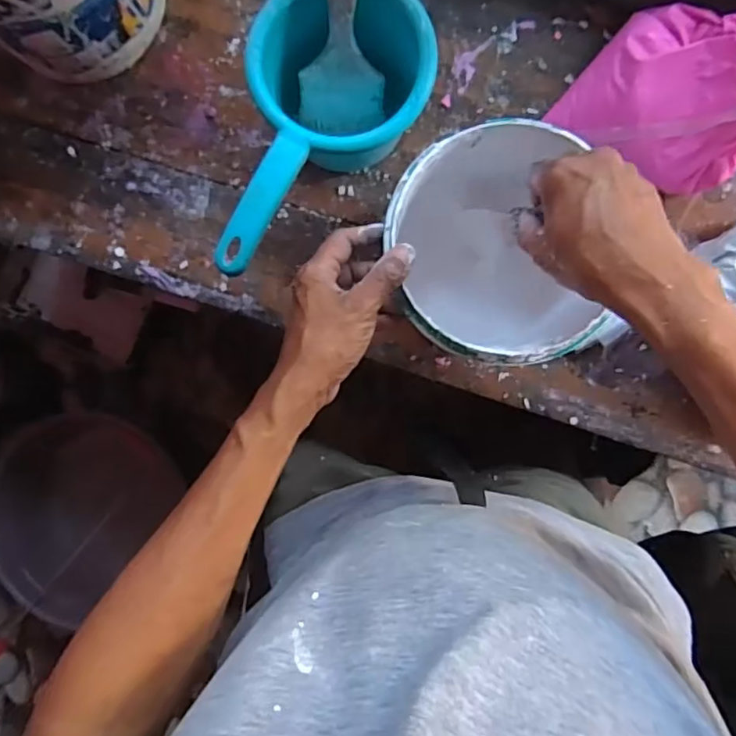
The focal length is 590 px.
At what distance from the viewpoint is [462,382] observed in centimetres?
57.8

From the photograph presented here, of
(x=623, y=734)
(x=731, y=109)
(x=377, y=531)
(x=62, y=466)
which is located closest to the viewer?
(x=623, y=734)

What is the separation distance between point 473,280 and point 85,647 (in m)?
0.414

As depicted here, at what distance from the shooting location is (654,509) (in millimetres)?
1340

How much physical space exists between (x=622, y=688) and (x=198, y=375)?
3.903ft

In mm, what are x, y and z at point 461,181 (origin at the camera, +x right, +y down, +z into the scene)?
(84, -175, 534)

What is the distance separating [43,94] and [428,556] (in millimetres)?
580

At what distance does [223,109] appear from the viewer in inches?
22.16

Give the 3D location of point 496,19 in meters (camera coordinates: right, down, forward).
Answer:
(0.125, -0.344, 0.554)

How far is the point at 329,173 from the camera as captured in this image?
0.562 m

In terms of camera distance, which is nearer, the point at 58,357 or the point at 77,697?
the point at 77,697

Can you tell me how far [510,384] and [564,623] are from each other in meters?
0.287

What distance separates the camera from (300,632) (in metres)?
0.307

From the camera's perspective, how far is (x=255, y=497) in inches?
14.23

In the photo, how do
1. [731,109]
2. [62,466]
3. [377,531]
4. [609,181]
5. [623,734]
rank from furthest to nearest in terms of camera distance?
[62,466] > [731,109] > [377,531] > [609,181] > [623,734]

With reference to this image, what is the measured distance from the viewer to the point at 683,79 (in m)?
0.501

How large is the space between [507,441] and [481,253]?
2.248 feet

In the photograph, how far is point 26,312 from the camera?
52.13 inches

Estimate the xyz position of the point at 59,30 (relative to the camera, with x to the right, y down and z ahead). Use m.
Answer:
(-0.270, -0.296, 0.466)

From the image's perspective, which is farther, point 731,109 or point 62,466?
point 62,466

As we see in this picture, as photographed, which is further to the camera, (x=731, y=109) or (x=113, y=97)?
(x=113, y=97)

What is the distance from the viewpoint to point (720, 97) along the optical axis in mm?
484
